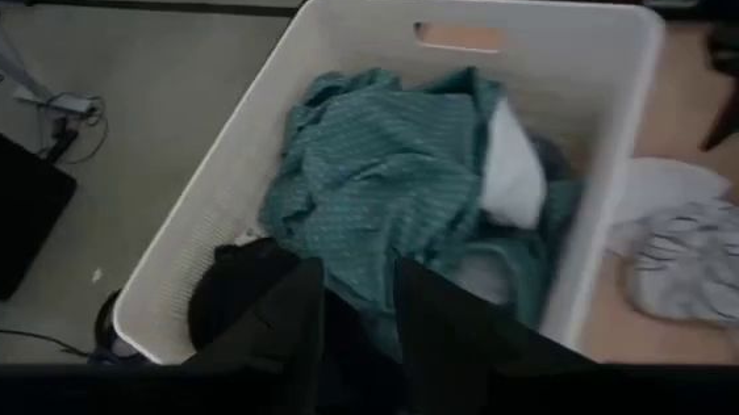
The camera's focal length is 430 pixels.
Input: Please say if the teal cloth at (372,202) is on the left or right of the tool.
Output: right
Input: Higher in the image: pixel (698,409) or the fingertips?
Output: the fingertips
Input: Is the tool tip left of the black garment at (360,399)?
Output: yes
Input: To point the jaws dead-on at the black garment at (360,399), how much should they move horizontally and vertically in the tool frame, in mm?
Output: 19mm to the right, then 187mm down
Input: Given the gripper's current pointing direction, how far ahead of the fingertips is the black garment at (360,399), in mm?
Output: 149mm
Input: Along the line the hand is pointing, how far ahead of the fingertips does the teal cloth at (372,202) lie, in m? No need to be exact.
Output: 0.24m
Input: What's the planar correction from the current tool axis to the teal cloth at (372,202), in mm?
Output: 31mm to the right, then 64mm down
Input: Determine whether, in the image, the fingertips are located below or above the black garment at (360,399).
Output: above
